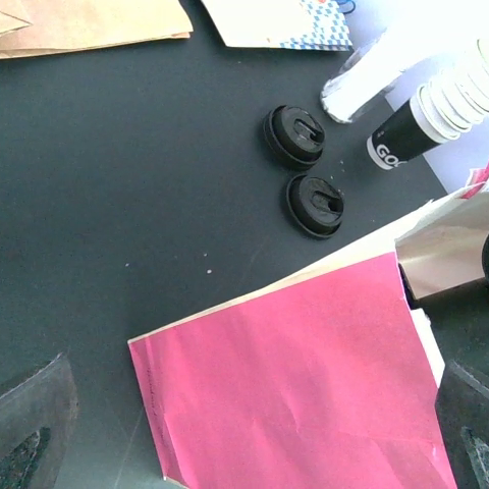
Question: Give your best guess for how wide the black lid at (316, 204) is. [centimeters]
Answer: About 8.2cm

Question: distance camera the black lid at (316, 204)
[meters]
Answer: About 0.486m

